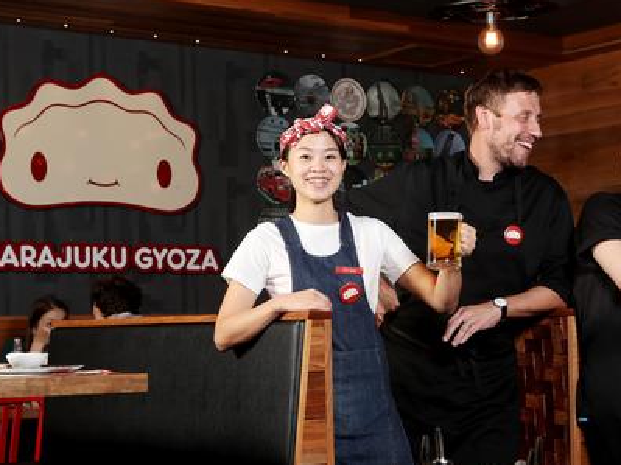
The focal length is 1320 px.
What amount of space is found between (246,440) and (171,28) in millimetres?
5449

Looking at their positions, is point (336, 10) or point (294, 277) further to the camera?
point (336, 10)

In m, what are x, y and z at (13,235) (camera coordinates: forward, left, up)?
(8.71, 1.93, -0.02)

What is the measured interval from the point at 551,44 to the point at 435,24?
1253 millimetres

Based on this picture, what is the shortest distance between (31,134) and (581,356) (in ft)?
19.1

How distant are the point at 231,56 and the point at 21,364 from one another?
240 inches

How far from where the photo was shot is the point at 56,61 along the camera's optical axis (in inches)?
351

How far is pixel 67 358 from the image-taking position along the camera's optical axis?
4910mm

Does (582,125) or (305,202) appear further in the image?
(582,125)

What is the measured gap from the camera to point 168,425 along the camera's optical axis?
13.7ft

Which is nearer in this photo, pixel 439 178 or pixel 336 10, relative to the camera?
pixel 439 178

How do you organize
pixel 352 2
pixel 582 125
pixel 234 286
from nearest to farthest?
1. pixel 234 286
2. pixel 352 2
3. pixel 582 125

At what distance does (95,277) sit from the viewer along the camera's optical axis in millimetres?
8933

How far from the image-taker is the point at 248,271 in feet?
11.4

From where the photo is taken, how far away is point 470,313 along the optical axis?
3.78m

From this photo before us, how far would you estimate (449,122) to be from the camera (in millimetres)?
10523

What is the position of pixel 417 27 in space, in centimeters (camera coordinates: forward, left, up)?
(918, -75, 143)

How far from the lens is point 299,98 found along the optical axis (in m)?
9.85

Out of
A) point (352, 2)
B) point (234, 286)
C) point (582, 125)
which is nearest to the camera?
point (234, 286)

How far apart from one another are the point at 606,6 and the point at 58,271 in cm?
411

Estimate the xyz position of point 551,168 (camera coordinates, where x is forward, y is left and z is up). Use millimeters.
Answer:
(10589, -1951, 517)

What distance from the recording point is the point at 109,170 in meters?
9.07

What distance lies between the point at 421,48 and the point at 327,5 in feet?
3.54
